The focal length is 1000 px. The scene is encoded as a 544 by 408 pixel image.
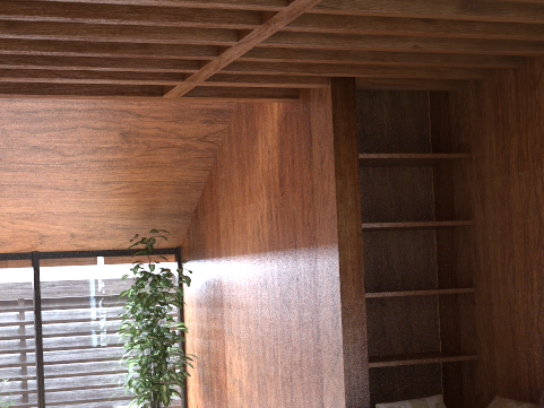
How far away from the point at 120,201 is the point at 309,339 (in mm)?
2312

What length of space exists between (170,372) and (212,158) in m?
1.63

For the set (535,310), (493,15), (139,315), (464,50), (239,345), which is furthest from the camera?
(139,315)

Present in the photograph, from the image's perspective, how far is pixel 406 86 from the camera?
566 centimetres

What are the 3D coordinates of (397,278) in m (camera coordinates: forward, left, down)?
(5.98, -0.74, 0.45)

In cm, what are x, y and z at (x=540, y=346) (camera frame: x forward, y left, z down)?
(516, -136, 73)

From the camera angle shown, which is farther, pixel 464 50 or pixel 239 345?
pixel 239 345

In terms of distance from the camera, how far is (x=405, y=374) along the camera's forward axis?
5949mm

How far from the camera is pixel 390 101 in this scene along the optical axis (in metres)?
6.07

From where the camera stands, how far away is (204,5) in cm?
380

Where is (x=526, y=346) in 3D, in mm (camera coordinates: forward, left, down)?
(5263, -1321, 744)

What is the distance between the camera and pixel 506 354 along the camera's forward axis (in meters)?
5.43

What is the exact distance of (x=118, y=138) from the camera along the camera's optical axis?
6862 mm

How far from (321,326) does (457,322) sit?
84 cm

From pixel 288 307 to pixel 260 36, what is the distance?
2179 mm

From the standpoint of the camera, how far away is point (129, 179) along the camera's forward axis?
7.27 m

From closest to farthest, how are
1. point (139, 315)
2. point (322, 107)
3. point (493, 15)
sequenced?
point (493, 15), point (322, 107), point (139, 315)

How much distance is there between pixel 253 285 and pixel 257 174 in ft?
2.40

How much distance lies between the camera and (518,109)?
5.33 metres

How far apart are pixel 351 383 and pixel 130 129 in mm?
2493

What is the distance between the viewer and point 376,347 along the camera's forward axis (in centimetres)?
589

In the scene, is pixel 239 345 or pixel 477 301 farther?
pixel 239 345

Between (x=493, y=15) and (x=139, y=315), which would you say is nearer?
(x=493, y=15)
